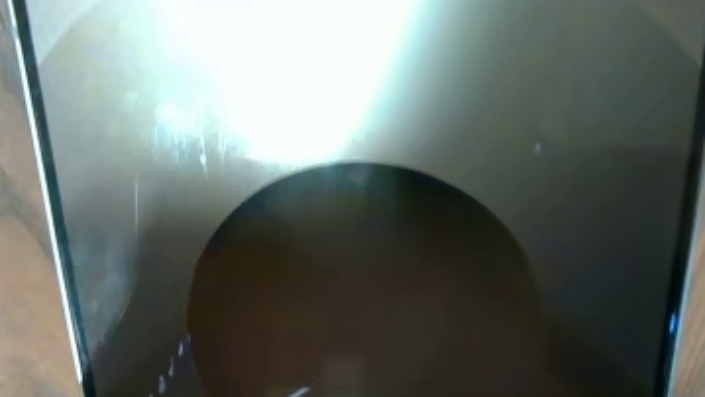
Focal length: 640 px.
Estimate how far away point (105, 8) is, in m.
0.070
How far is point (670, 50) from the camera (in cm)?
7.1
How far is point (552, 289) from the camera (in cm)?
8.2
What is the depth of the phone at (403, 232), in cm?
8.0
